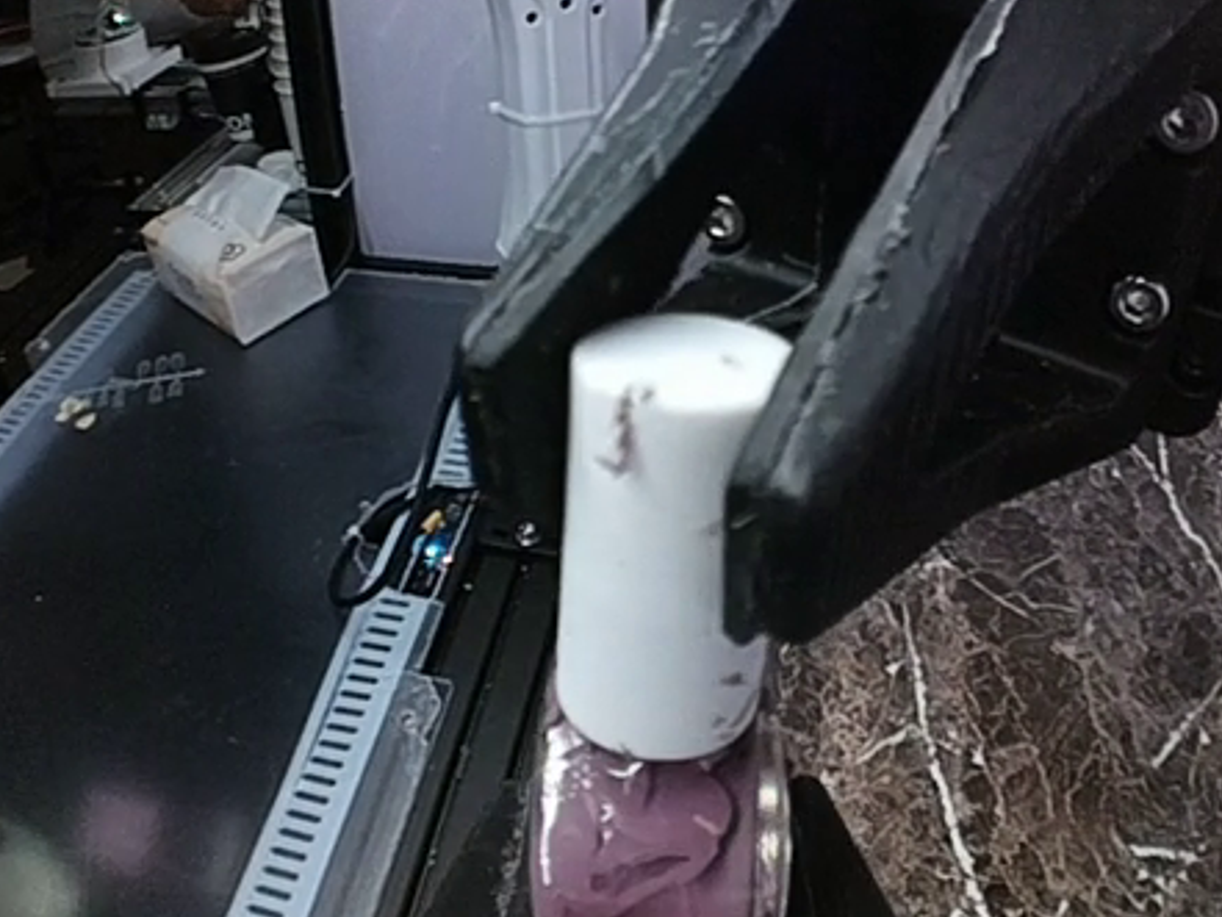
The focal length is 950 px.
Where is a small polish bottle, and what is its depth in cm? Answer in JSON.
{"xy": [658, 854], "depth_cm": 6.3}
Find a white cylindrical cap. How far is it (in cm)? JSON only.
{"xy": [669, 392], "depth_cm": 5.7}
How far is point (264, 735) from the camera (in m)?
0.436
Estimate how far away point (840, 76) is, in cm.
10.0
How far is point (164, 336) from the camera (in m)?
0.718
